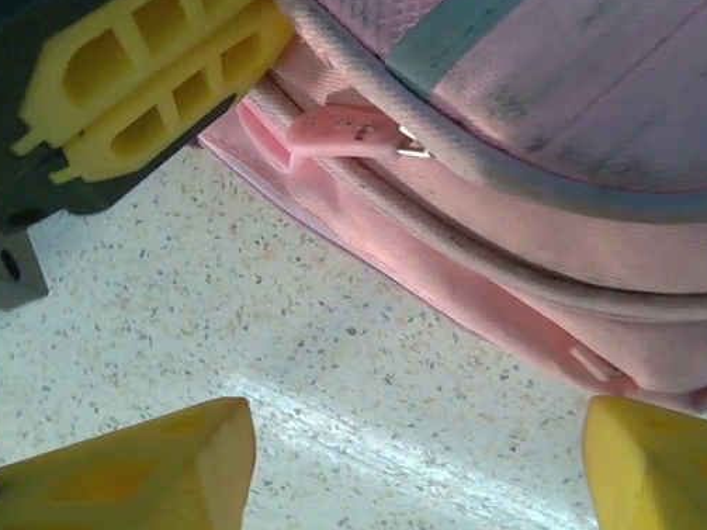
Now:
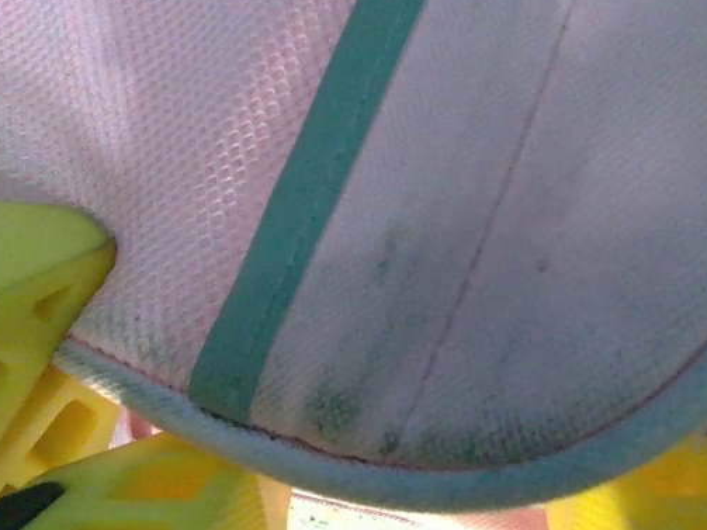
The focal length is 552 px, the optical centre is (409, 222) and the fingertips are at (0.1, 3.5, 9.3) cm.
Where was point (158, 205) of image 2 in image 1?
out of view
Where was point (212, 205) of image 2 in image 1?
out of view
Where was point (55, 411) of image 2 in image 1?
[247, 32]
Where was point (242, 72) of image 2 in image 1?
out of view
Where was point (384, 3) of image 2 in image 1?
out of view
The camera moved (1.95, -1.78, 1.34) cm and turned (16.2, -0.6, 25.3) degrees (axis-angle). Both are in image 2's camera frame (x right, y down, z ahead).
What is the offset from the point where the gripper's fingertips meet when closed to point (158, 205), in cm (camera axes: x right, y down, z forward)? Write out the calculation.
Same point in image 1: out of view, so can't triangulate
Depth ≈ 8.2 cm
Right of the camera = (x - centre x) * depth / focal length = (158 - 409) * 8.2 / 552 = -3.7 cm
Down from the camera = (y - centre y) * depth / focal length = (205 - 222) * 8.2 / 552 = -0.3 cm
Offset = (right, down, depth) - fingertips = (-3.7, -0.3, 8.2) - (0.1, 3.5, 9.3) = (-3.8, -3.8, -1.1) cm
Would closing now pinch that exact spot? no
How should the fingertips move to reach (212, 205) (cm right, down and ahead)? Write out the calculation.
Same point in image 1: out of view, so can't triangulate
Depth ≈ 7.9 cm
Right of the camera = (x - centre x) * depth / focal length = (212 - 409) * 7.9 / 552 = -2.8 cm
Down from the camera = (y - centre y) * depth / focal length = (205 - 222) * 7.9 / 552 = -0.2 cm
Offset = (right, down, depth) - fingertips = (-2.8, -0.2, 7.9) - (0.1, 3.5, 9.3) = (-2.9, -3.7, -1.4) cm
Would closing now pinch that exact spot? no
